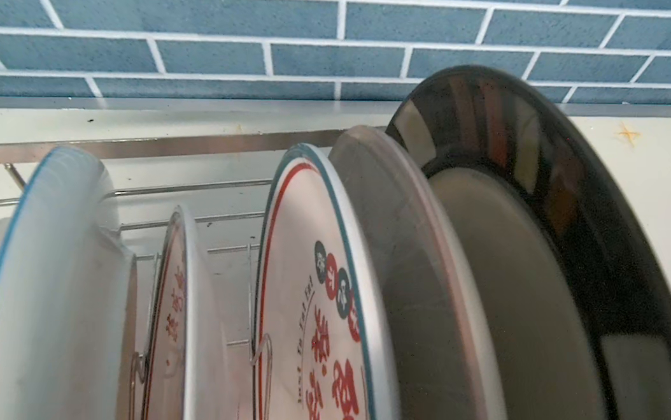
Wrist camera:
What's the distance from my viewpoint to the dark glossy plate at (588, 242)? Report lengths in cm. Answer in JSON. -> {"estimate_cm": 9.2}
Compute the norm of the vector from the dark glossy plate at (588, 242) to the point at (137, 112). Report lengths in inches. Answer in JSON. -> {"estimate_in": 15.1}
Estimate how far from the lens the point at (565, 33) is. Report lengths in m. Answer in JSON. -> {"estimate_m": 0.377}
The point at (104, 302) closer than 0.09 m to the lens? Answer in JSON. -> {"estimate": false}
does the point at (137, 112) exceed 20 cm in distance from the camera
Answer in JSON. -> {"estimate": true}
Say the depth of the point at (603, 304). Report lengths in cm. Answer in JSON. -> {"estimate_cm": 8.9}
